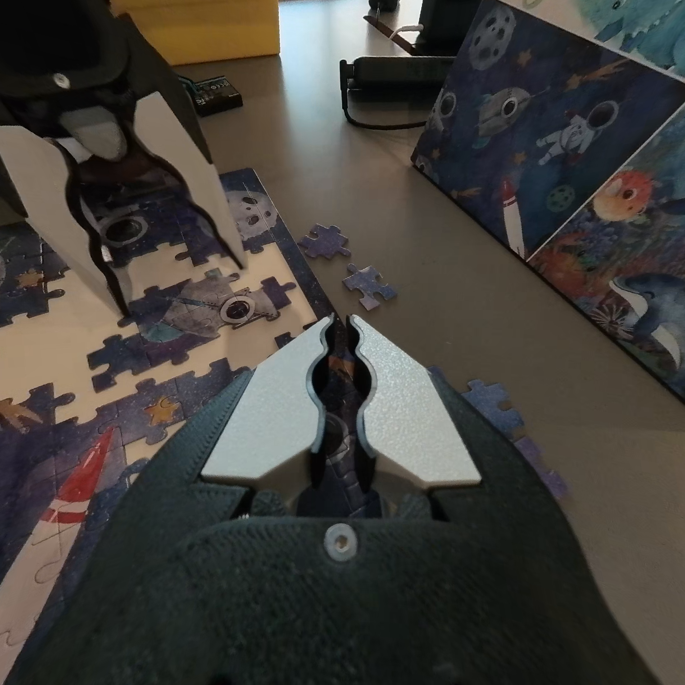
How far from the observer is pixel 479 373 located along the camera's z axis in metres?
0.182

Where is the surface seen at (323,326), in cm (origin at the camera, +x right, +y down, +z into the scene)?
(-0.8, -0.7, 12.0)

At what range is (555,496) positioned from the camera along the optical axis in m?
0.151

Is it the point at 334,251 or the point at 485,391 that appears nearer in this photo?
the point at 485,391

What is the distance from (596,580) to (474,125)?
0.973 feet

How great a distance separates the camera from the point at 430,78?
31.2 cm

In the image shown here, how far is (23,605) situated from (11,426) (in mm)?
84

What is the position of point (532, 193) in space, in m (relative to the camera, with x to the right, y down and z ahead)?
(0.138, -0.108, 0.210)

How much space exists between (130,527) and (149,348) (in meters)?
0.151

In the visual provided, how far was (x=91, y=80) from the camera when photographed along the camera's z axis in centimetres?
14.6

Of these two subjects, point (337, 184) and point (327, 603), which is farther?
point (337, 184)

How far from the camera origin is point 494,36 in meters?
0.202

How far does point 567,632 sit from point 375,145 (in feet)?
1.157

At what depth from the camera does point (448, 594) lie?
0.144ft

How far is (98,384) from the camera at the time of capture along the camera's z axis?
167mm

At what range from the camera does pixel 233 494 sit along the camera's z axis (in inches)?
2.40

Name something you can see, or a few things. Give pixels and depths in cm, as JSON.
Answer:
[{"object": "yellow box", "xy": [207, 31], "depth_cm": 33.6}, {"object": "picture box", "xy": [558, 128], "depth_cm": 18.9}]

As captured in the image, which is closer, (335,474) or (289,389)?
(289,389)
